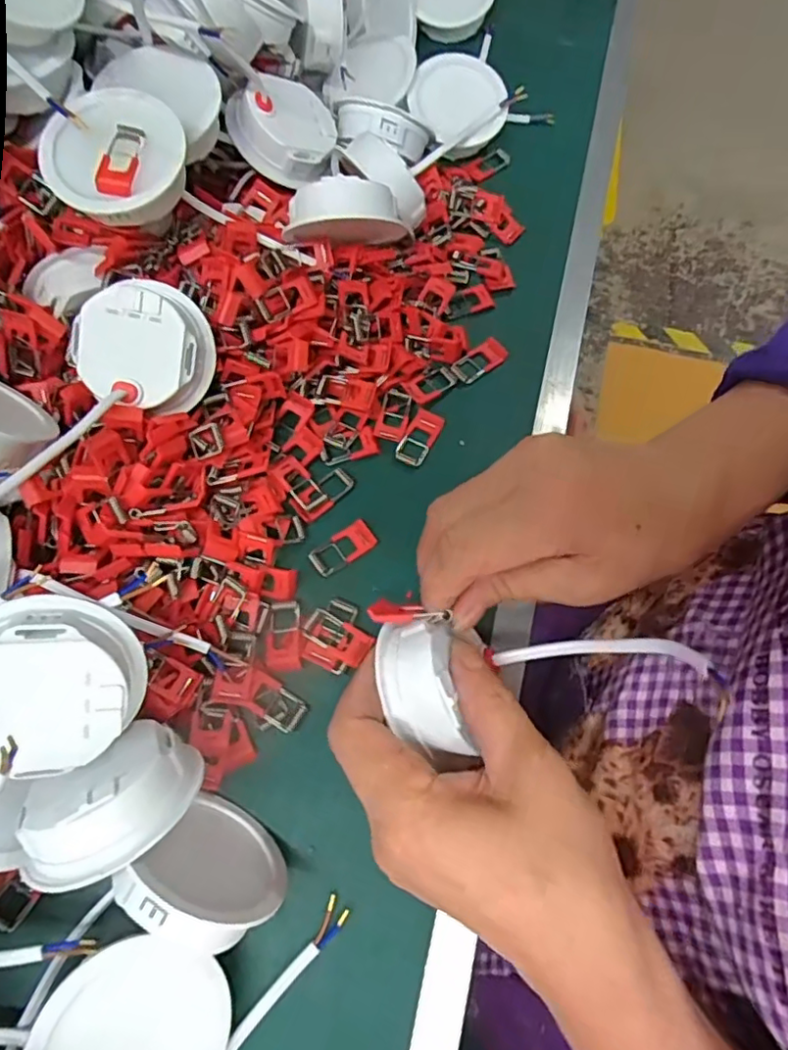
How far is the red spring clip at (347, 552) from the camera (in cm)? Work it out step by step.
Edges: (313, 568), (372, 530)
Actual size ≈ 3.9 cm
Apparent size = √((372 − 313)² + (568 − 530)²) = 70 px
Focal length ≈ 600 px
Distance from the camera = focal length × actual size ÷ apparent size = 600 × 3.9 ÷ 70 = 33.4 cm
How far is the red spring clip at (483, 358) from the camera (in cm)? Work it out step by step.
Edges: (455, 377), (503, 346)
Actual size ≈ 3.6 cm
Apparent size = √((503 − 455)² + (377 − 346)²) = 57 px
Distance from the camera = focal length × actual size ÷ apparent size = 600 × 3.6 ÷ 57 = 37.9 cm
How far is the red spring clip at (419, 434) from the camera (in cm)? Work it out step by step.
Edges: (434, 414), (403, 465)
Actual size ≈ 3.6 cm
Apparent size = √((434 − 403)² + (465 − 414)²) = 60 px
Distance from the camera = focal length × actual size ÷ apparent size = 600 × 3.6 ÷ 60 = 36.0 cm
